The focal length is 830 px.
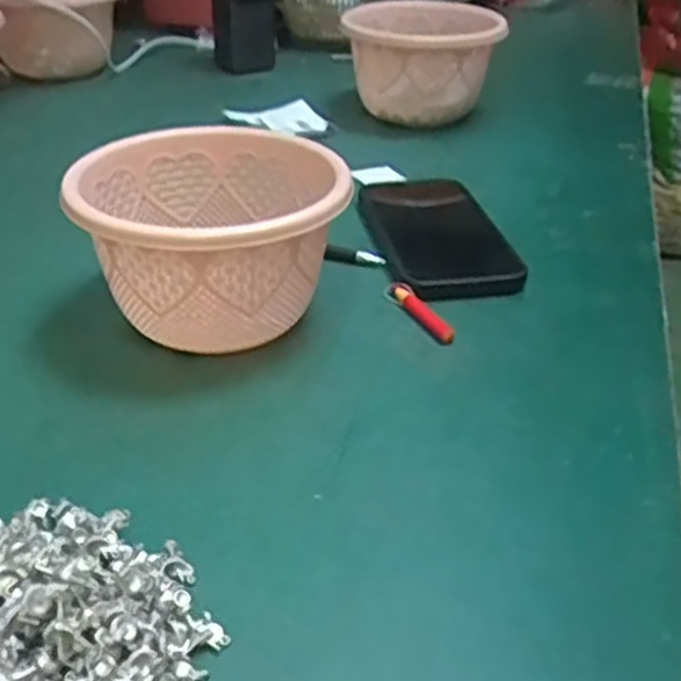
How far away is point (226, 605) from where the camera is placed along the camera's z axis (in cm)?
31.2

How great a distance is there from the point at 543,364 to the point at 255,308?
16.0cm

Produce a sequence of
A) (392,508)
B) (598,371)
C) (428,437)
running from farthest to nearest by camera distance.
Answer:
1. (598,371)
2. (428,437)
3. (392,508)

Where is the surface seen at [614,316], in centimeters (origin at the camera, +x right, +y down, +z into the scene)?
(16.5, -1.5, 50.4)

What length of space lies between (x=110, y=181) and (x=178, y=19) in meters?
0.636

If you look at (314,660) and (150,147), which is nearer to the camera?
(314,660)

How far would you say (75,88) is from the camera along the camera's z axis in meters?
0.829

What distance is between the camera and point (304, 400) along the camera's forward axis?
0.420 m

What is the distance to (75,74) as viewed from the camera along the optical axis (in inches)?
33.20

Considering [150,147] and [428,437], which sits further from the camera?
[150,147]

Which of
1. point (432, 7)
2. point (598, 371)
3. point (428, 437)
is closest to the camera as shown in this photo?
point (428, 437)

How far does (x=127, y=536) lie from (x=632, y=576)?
205 millimetres

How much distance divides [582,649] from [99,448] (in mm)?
224

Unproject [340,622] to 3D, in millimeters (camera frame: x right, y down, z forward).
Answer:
(0, 104, 310)

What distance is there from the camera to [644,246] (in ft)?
1.925

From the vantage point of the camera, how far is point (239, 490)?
14.29 inches

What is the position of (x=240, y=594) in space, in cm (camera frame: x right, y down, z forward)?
(-3.8, 9.6, 31.7)

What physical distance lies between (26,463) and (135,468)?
1.96 inches

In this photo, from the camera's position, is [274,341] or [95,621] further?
[274,341]

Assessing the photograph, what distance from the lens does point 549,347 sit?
0.474m

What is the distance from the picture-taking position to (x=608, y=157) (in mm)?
712

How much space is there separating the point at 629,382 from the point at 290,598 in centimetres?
22.2

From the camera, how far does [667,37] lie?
7.203 ft
